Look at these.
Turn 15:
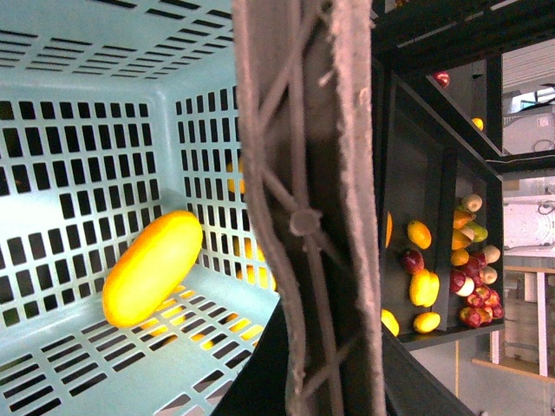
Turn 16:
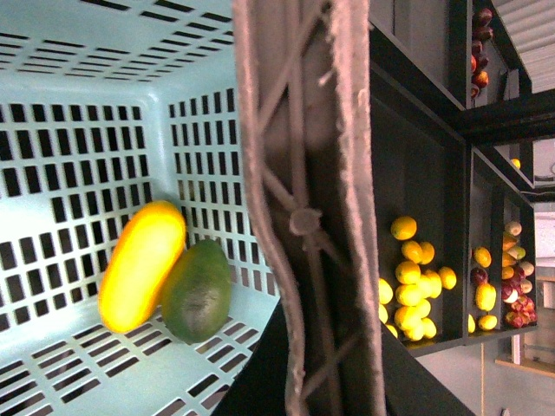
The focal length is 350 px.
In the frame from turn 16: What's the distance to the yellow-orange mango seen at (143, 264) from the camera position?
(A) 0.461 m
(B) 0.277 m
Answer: (B) 0.277 m
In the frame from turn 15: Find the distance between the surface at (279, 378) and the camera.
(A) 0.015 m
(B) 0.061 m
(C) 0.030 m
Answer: (B) 0.061 m
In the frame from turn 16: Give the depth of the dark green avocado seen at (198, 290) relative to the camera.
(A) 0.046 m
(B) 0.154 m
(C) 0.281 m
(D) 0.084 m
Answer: (C) 0.281 m
